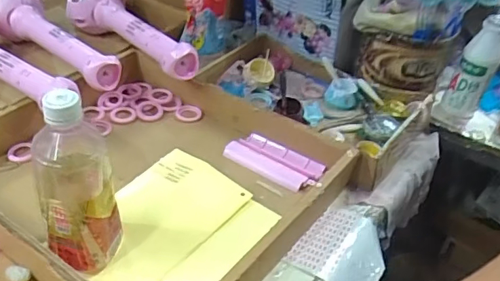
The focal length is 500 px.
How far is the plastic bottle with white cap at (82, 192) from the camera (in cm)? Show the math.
Opposite edges: (57, 88), (91, 274)
True size ~ 17.5 cm
Size in the image = sqrt((91 - 57)**2 + (274 - 88)**2) = 189 px
Distance from the camera = focal length * true size / size in the image = 500 * 17.5 / 189 = 46.3 cm
